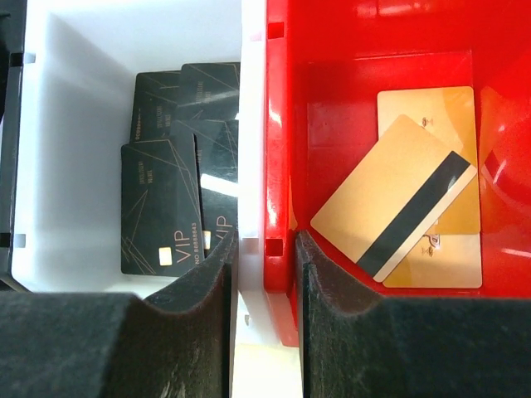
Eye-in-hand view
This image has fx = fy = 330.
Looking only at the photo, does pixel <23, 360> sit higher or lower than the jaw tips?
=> lower
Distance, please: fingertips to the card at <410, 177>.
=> approximately 4.0 inches
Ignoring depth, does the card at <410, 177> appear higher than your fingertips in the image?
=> yes
